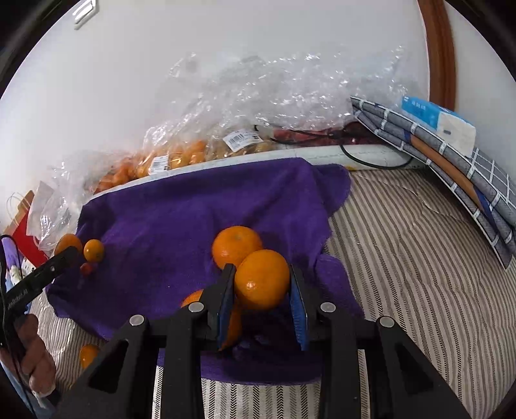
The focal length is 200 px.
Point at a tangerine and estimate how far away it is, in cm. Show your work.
Position in the image: (235, 242)
Endpoints: (214, 260), (253, 230)
Size in pixels = √((253 - 214)² + (260 - 230)²) = 49 px
Physical size ≈ 3.9 cm
Depth = focal length × physical size / size in pixels = 200 × 3.9 / 49 = 15.9 cm
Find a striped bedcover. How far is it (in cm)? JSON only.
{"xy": [418, 261], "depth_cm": 13.4}
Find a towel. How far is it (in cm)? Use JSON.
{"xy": [156, 228], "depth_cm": 22.1}
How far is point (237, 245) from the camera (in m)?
0.14
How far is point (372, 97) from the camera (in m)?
0.28
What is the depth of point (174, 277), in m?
0.17
